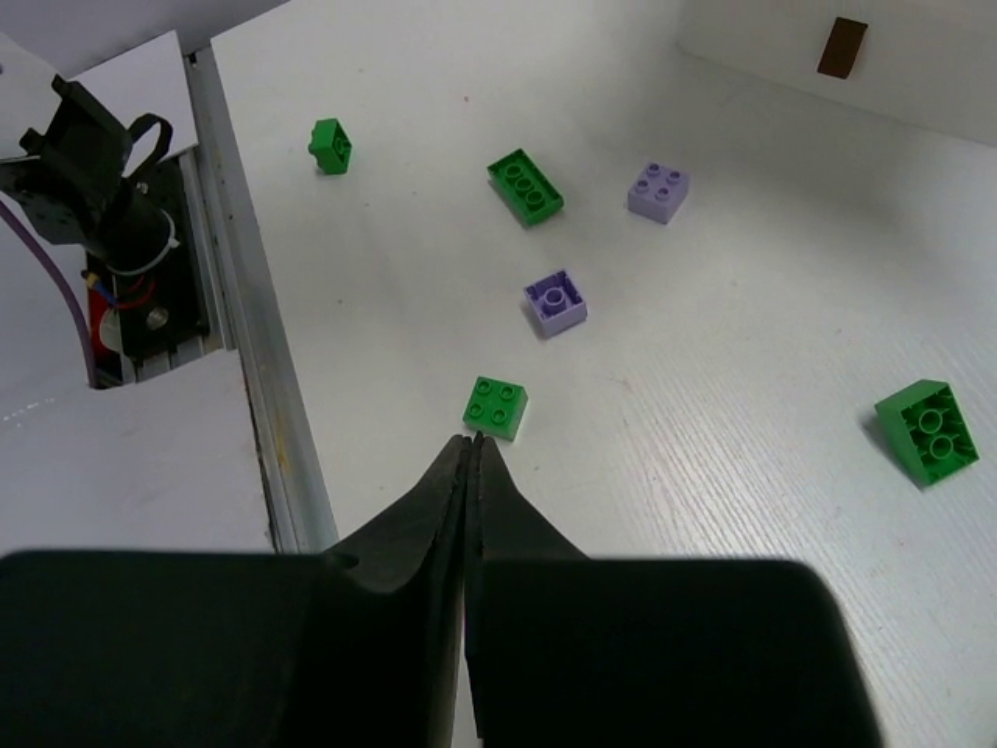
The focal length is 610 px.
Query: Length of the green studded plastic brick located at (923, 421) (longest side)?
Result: 5.1 cm
